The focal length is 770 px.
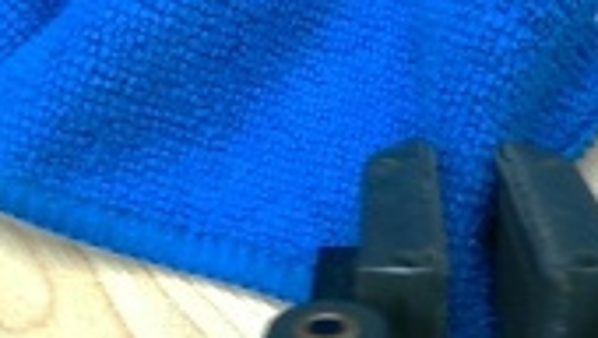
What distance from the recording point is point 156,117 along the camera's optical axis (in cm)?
10.3

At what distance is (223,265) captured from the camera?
3.91 inches

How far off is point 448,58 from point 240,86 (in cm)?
2.9

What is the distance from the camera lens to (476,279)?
9.1 cm

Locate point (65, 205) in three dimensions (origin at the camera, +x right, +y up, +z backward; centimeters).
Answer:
(-2.9, -0.5, -10.3)

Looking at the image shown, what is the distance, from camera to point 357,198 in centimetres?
9.8

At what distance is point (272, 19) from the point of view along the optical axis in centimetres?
10.9

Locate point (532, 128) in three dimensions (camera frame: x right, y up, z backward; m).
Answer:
(0.030, 0.005, -0.096)

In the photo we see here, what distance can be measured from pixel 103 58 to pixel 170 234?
0.079ft

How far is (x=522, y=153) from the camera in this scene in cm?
9.0

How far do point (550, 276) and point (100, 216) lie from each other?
0.059 meters

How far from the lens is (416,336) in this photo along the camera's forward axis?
0.072m

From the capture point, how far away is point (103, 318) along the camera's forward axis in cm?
11.8

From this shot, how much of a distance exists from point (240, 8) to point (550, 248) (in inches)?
2.17

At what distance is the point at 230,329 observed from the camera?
0.361 feet

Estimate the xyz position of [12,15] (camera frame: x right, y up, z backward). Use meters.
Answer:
(-0.043, 0.023, -0.122)
